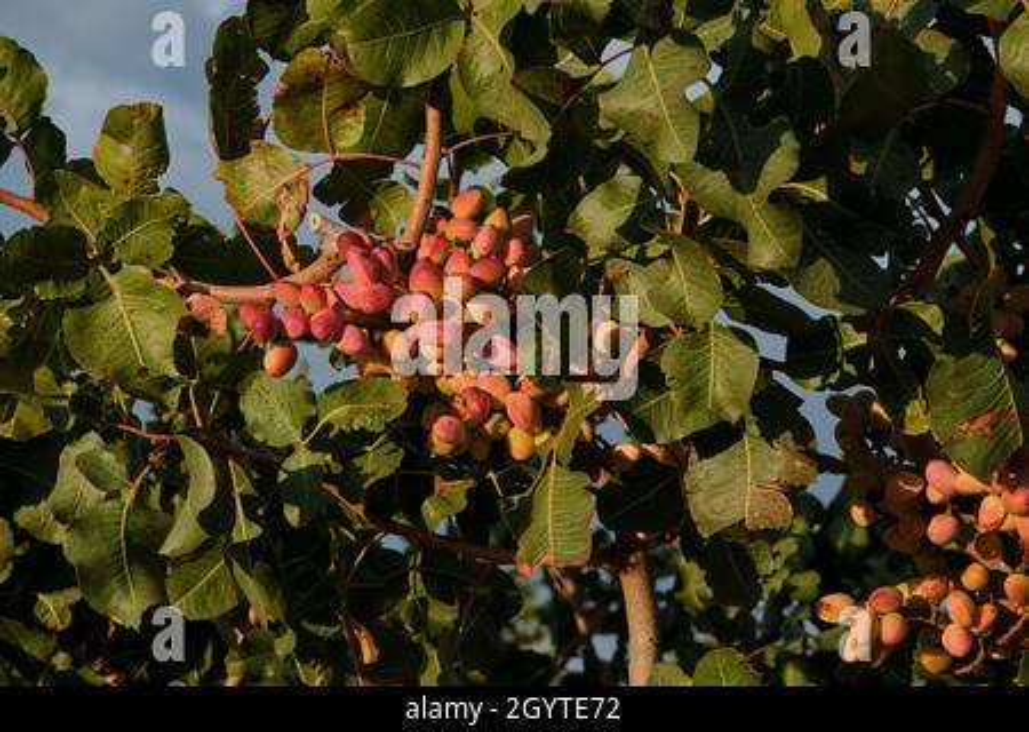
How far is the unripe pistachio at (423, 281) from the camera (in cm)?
164.2
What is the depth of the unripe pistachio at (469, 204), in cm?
172.6
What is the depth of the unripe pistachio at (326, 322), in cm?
163.7
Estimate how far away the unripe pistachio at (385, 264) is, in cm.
165.7
